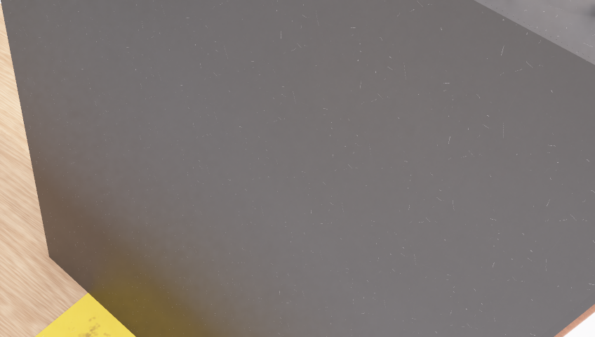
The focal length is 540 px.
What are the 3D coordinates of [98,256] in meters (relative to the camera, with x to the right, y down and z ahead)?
(-0.248, 0.110, 0.672)

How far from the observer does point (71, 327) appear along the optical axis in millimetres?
731

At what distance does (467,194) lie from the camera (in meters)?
0.293

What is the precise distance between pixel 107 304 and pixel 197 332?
0.662 ft

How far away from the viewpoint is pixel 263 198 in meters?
0.406

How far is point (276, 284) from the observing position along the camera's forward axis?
0.457 meters

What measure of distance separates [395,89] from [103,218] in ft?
1.402

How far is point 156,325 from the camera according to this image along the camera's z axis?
0.674 metres

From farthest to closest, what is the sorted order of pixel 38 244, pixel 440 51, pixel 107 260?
pixel 38 244 → pixel 107 260 → pixel 440 51

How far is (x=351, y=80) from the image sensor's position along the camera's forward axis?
0.987ft

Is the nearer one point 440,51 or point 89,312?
point 440,51

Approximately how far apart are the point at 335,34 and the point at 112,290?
54.0 centimetres

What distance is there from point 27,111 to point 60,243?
22.5 cm

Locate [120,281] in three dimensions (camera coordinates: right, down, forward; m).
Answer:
(-0.220, 0.140, 0.670)

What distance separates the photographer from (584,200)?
25.5cm

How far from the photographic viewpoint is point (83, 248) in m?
0.690

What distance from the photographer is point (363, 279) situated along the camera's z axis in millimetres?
383

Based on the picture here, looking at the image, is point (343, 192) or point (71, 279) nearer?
point (343, 192)

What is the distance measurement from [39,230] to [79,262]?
0.140m

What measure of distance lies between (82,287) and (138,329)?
0.118 meters

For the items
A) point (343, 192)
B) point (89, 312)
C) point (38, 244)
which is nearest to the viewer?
point (343, 192)

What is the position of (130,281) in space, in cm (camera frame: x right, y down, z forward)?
(-20.1, 13.7, 65.1)

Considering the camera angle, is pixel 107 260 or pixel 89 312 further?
pixel 89 312
